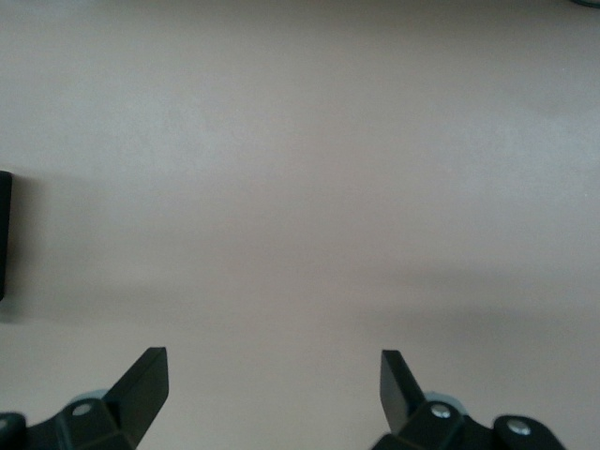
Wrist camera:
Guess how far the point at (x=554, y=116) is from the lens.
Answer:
54.7 cm.
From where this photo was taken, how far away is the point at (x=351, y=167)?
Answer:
56.6 cm.
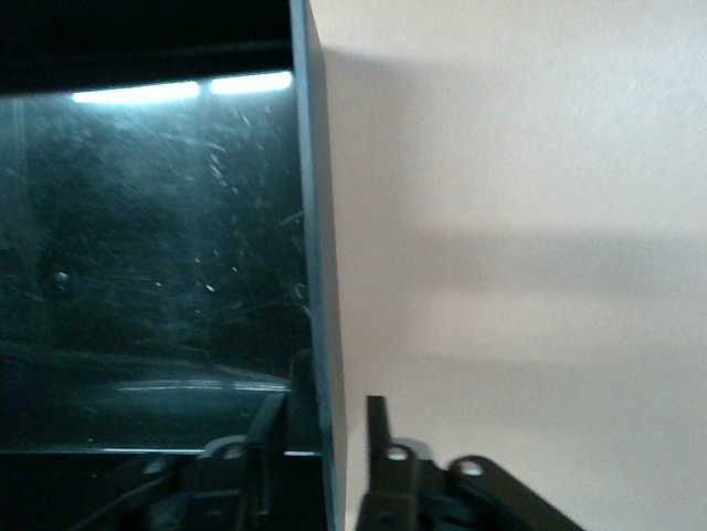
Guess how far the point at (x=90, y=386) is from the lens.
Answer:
21.6 cm.
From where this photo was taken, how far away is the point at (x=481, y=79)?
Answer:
18.5 cm.
